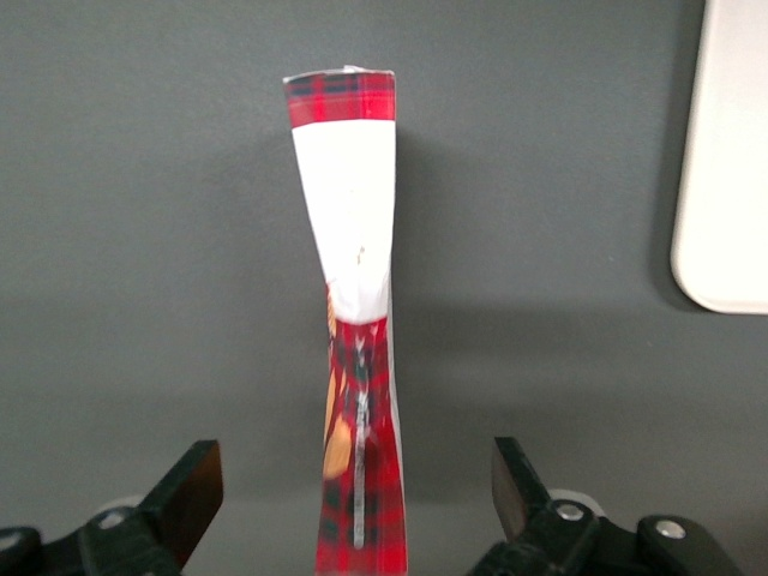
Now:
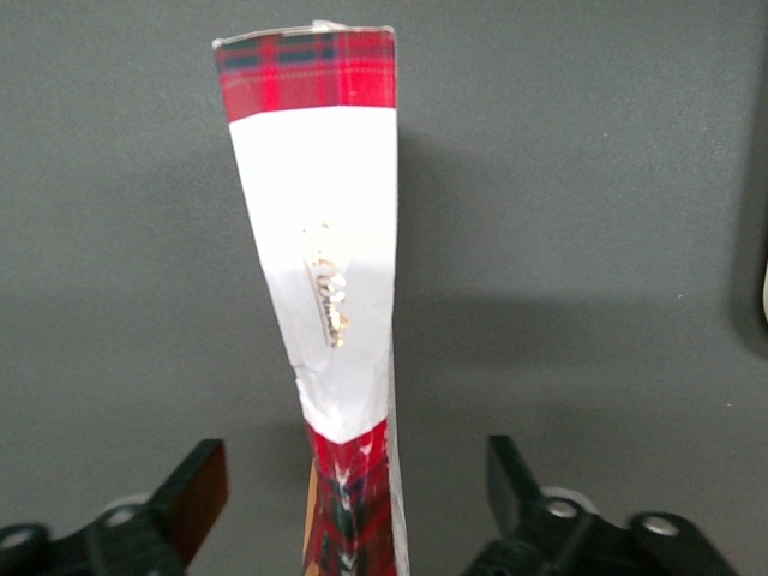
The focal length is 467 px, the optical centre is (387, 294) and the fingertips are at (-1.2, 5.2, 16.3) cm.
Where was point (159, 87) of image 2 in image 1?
[217, 95]
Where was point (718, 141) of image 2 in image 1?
[638, 140]
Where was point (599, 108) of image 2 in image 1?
[549, 113]
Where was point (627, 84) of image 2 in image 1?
[569, 97]
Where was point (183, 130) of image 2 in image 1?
[234, 128]
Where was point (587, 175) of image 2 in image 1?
[539, 165]
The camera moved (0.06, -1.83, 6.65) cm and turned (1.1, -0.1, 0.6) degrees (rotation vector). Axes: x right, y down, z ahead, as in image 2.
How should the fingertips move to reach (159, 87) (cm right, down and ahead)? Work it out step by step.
Match in image 1: (217, 95)
Lens distortion: small
Corrected for the turn = (217, 95) rotated by (-1.1, 0.1, -0.6) degrees = (217, 107)
Shift in x = 217 - 159 = 58 px
Pixels from centre = 217 - 387 = -170 px
Depth = (focal length * move right - pixels from centre * move ahead) / shift = (467 * 0.06 - (-170) * 6.65) / 58 = (28.02 - (-1130.5)) / 58 = 1158.52 / 58 = 20.0 cm
Right of the camera ~ -9.9 cm
Down from the camera ~ -9.0 cm
From the fingertips = (right, down, depth) - fingertips = (-9.9, -9.0, 20.0) - (-1.2, 5.2, 16.3) = (-8.7, -14.2, 3.7) cm
Between the fingers? no
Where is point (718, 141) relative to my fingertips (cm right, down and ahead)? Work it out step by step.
Match in image 1: (638, 140)
Lens distortion: small
Corrected for the turn = (638, 140) rotated by (-1.1, 0.1, -0.6) degrees = (636, 147)
Shift in x = 636 - 718 = -82 px
Pixels from centre = 636 - 387 = 249 px
Depth = (focal length * move right - pixels from centre * move ahead) / shift = (467 * 0.06 - 249 * 6.65) / (-82) = (28.02 - 1655.85) / (-82) = -1627.83 / (-82) = 19.9 cm
Right of the camera = (x - centre x) * depth / focal length = (718 - 387) * 19.9 / 467 = 14.1 cm
Down from the camera = (y - centre y) * depth / focal length = (141 - 294) * 19.9 / 467 = -6.5 cm
From the fingertips = (right, down, depth) - fingertips = (14.1, -6.5, 19.9) - (-1.2, 5.2, 16.3) = (15.3, -11.7, 3.6) cm
Between the fingers? no
